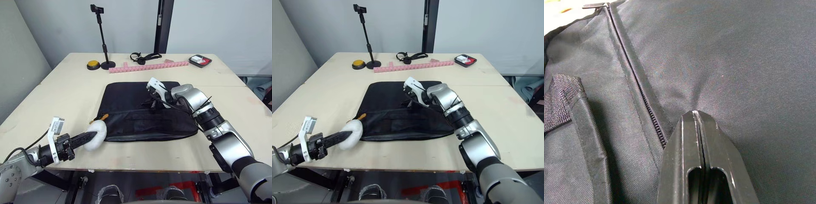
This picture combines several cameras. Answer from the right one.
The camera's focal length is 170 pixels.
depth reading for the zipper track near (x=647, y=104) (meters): 0.114
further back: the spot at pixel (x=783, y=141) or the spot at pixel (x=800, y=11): spot at pixel (x=800, y=11)
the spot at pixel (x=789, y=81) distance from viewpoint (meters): 0.101
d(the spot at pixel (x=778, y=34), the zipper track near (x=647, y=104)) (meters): 0.109
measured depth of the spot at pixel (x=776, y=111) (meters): 0.093
